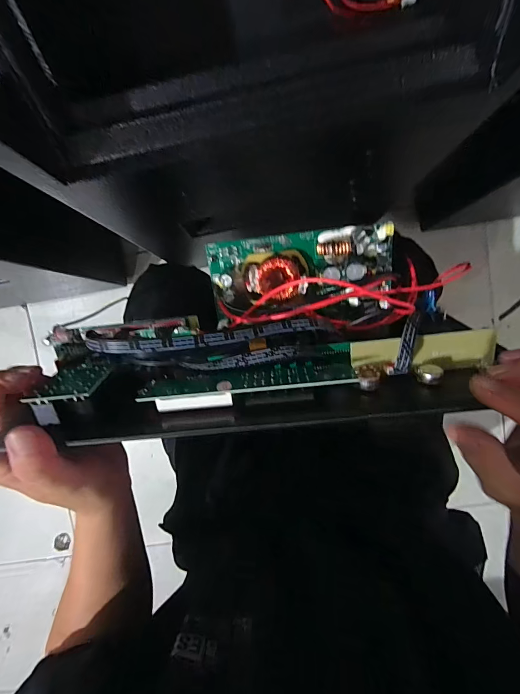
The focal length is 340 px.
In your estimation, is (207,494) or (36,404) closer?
(36,404)

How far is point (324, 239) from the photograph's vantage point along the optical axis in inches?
11.06

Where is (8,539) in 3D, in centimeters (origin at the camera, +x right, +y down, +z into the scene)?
(-83.3, 63.6, 111.0)

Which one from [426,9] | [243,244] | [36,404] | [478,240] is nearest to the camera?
[36,404]

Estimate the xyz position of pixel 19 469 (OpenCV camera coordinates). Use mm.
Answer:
(-146, 74, 203)

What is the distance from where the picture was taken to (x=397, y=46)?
1.160 ft

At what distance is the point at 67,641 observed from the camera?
314 millimetres

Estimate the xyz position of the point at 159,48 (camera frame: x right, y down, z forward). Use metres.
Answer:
(-0.099, -0.294, 0.330)

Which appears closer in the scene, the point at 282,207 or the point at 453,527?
the point at 453,527

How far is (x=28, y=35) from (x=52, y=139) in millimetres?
70

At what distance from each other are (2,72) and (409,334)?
36.5cm

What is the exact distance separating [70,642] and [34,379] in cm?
26.4

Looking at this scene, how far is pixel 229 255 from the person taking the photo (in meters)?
0.29

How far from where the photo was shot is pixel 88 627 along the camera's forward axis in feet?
1.05

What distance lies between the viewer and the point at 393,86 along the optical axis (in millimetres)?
382

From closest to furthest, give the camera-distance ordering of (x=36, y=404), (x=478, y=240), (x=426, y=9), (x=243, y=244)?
(x=36, y=404) → (x=243, y=244) → (x=426, y=9) → (x=478, y=240)

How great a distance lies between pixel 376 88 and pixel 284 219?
0.21 metres

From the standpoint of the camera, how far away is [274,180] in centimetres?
52.4

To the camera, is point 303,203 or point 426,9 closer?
point 426,9

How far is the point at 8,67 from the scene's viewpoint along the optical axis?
26.1 centimetres

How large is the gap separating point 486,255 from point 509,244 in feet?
0.19

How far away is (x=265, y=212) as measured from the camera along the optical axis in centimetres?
55.5

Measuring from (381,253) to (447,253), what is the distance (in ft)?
2.22
